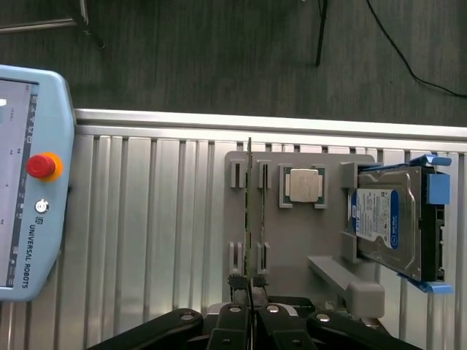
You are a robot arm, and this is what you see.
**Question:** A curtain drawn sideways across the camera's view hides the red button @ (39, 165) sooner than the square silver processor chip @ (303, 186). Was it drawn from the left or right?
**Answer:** Left.

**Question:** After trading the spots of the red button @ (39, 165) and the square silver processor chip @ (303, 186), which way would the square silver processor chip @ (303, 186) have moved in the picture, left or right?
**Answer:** Left.

